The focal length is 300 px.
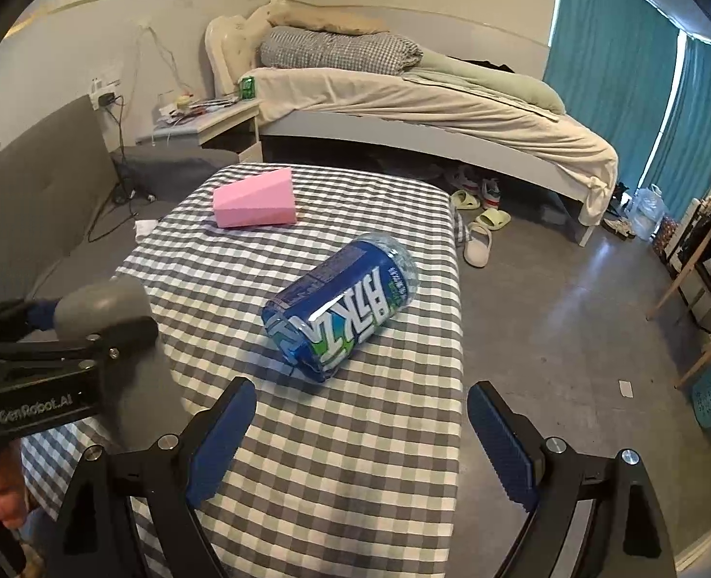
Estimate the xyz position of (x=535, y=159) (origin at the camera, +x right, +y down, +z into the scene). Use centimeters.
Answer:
(82.7, -60.9, 110.0)

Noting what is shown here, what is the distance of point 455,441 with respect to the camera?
18.4 centimetres

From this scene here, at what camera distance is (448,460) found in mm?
174

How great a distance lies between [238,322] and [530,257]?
1322 mm

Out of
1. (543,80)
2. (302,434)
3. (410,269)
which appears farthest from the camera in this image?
(543,80)

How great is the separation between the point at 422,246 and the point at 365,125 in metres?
1.137

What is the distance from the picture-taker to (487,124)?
3.545ft

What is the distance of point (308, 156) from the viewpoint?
1.629 meters

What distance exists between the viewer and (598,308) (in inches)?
39.50

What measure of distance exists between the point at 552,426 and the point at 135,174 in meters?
1.544

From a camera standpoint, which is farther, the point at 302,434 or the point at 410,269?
the point at 410,269

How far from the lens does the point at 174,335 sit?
0.231 metres

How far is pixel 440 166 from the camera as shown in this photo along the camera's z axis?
5.473 feet

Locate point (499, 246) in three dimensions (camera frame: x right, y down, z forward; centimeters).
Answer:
(65.0, -19.9, 122.3)

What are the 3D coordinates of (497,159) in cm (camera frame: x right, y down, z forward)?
(65.3, -60.7, 117.1)

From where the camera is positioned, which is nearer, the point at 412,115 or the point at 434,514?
the point at 434,514

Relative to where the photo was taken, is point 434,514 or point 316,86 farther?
point 316,86

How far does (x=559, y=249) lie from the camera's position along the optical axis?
1.265 m

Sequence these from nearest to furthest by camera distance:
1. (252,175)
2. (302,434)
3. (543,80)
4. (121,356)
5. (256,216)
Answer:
1. (121,356)
2. (302,434)
3. (256,216)
4. (252,175)
5. (543,80)

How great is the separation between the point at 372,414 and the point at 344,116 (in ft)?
4.438

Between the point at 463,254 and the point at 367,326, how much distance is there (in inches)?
41.59

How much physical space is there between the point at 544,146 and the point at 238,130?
4.611 ft

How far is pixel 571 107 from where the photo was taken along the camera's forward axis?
1846mm
